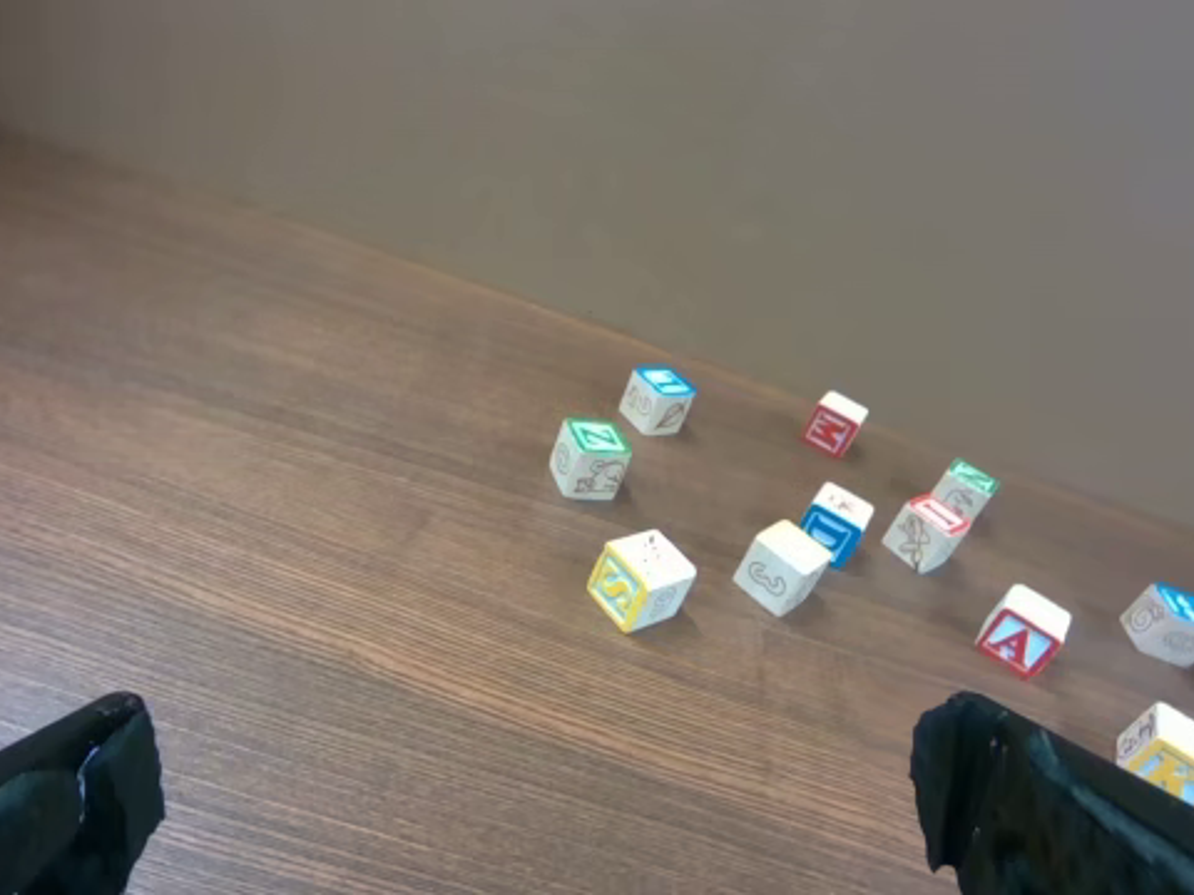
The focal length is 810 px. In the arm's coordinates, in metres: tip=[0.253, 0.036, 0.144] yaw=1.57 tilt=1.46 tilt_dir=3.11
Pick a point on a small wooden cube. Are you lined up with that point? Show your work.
Small wooden cube: at (1175, 757)
Where the gripper would land if lowered vertically: below the picture
Error right in the picture ≈ 0.316 m
Error up in the picture ≈ 0.153 m
Picture right, in the arm's axes = (cos(yaw), sin(yaw)) = (cos(1.57), sin(1.57)) = (0.001, 1.000)
Picture up, in the arm's axes = (-sin(yaw), cos(yaw)) = (-1.000, 0.001)
Move = error right * picture right + error up * picture up = 0.316 * (0.001, 1.000) + 0.153 * (-1.000, 0.001) = (-0.153, 0.316) m
New position = tip + move = (0.253, 0.036) + (-0.153, 0.316) = (0.100, 0.352) m
Distance to move = sqrt((-0.153)^2 + 0.316^2) = 0.351 m
Lined up (within 0.02 m)? 0.351 >= 0.02, so no
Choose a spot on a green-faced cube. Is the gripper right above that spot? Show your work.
Green-faced cube: at (593, 448)
Where the gripper would land if lowered vertically: below the picture
Error right in the picture ≈ 0.058 m
Error up in the picture ≈ 0.277 m
Picture right, in the arm's axes = (cos(yaw), sin(yaw)) = (cos(1.57), sin(1.57)) = (0.001, 1.000)
Picture up, in the arm's axes = (-sin(yaw), cos(yaw)) = (-1.000, 0.001)
Move = error right * picture right + error up * picture up = 0.058 * (0.001, 1.000) + 0.277 * (-1.000, 0.001) = (-0.277, 0.058) m
New position = tip + move = (0.253, 0.036) + (-0.277, 0.058) = (-0.024, 0.094) m
Distance to move = sqrt((-0.277)^2 + 0.058^2) = 0.283 m
Lined up (within 0.02 m)? 0.283 >= 0.02, so no
